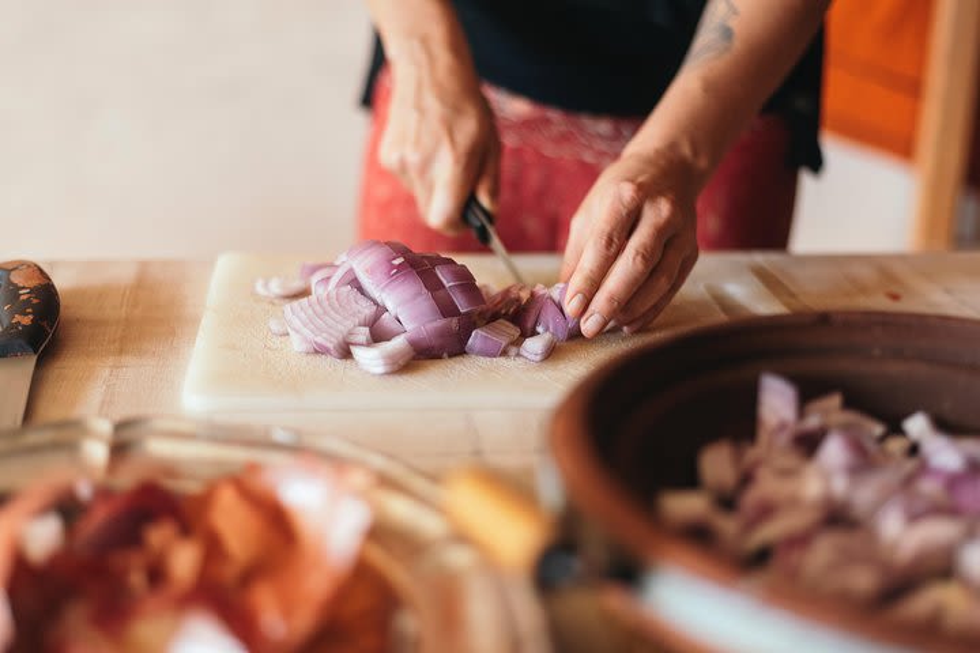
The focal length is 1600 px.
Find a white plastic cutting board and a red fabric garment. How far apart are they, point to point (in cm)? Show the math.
White plastic cutting board: pixel (417, 388), depth: about 87.8 cm
Red fabric garment: pixel (570, 172), depth: about 125.0 cm
Difference in the image plane: about 18.5 cm
Depth difference = 125.0 - 87.8 = 37.2 cm
Straight-line distance = sqrt(difference in the image plane^2 + depth difference^2) = sqrt(18.5^2 + 37.2^2) = 41.5 cm
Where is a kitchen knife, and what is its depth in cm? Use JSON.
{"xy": [489, 234], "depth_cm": 103.6}
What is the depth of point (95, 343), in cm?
93.4
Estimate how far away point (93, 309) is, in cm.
98.5
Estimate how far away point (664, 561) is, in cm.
61.7
